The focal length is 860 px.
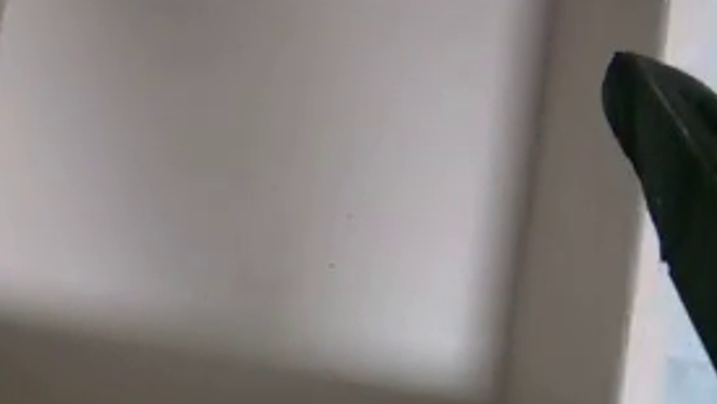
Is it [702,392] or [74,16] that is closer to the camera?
[74,16]

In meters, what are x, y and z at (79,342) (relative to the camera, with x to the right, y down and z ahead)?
(-0.160, 0.080, 0.482)

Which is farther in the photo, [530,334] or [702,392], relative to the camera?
[702,392]

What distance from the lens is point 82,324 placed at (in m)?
0.48

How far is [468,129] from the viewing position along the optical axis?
20.02 inches

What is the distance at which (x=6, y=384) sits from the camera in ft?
1.56

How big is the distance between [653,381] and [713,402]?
0.58m

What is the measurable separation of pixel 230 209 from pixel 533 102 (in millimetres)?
185

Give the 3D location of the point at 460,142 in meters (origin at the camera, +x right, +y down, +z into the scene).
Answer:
(0.056, -0.036, 0.508)

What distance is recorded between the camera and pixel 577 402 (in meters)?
0.42

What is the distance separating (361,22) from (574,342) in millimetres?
204

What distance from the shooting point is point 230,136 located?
0.49 m

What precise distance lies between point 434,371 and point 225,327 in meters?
0.12

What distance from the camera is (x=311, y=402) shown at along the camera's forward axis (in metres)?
0.50

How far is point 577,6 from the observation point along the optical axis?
1.557ft

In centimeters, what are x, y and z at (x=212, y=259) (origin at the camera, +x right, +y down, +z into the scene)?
(-8.5, 3.3, 49.2)

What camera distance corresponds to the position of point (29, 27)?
1.507 feet

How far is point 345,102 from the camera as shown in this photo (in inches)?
19.58

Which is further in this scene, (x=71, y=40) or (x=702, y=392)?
(x=702, y=392)

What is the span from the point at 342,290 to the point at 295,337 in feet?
0.12

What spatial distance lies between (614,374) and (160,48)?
0.931 feet
